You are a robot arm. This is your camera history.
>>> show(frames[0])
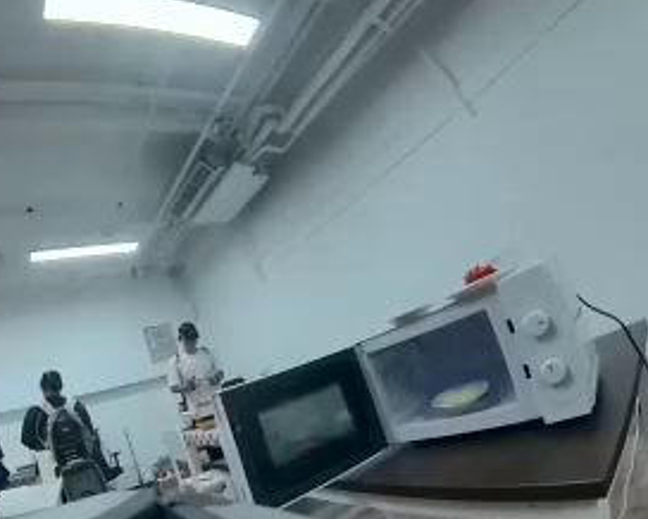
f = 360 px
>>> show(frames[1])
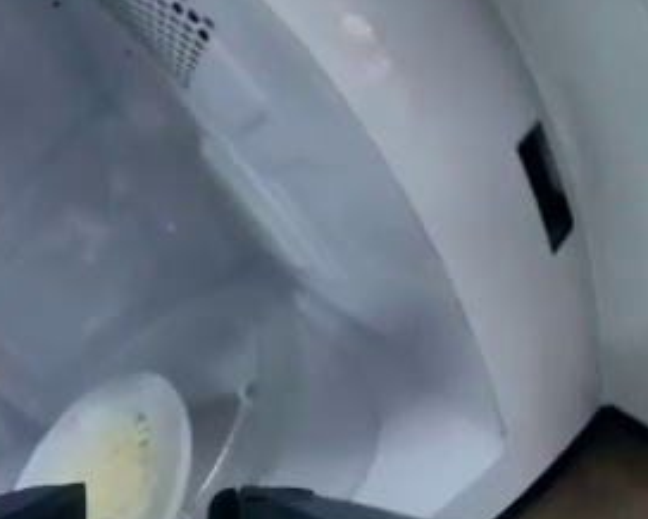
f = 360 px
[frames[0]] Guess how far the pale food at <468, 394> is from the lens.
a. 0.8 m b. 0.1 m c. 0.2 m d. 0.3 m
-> a
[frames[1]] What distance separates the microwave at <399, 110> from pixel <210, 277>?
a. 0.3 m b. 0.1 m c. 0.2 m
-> a
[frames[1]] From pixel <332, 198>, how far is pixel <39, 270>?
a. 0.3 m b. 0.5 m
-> a
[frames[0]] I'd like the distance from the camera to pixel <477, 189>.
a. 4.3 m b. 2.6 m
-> b
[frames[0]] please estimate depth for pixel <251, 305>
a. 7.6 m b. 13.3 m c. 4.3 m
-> c
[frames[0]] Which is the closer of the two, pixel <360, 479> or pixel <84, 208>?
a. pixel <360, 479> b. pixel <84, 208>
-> a
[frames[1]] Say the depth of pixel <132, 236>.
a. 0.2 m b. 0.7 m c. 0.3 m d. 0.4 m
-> c
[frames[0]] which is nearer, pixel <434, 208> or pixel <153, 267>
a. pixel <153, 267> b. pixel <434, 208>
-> b
